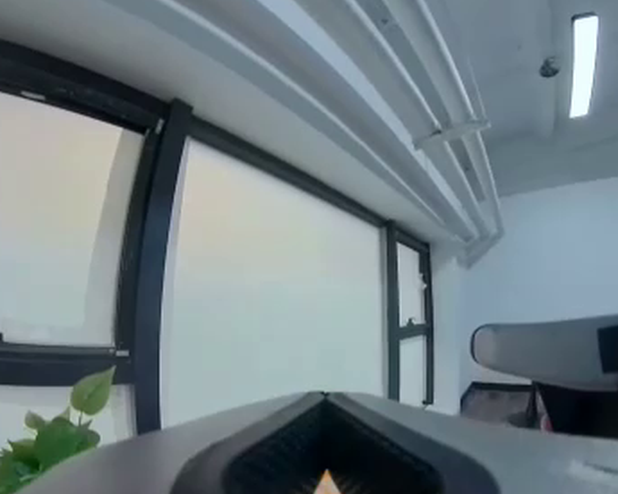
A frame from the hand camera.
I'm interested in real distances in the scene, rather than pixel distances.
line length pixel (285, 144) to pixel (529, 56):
2428 mm
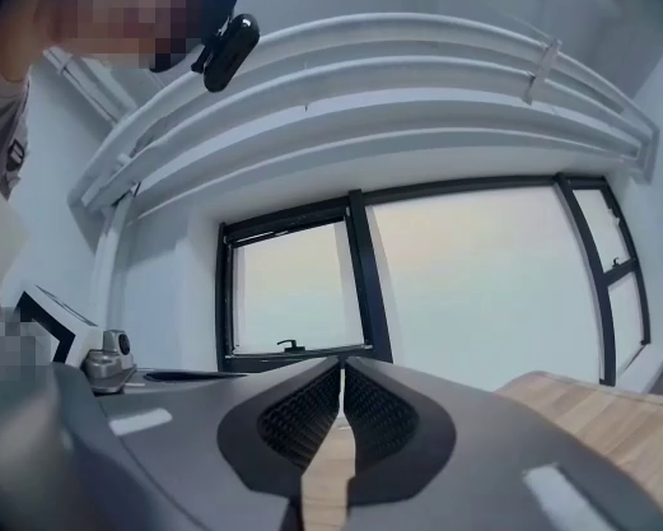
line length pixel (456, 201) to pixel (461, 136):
378 mm
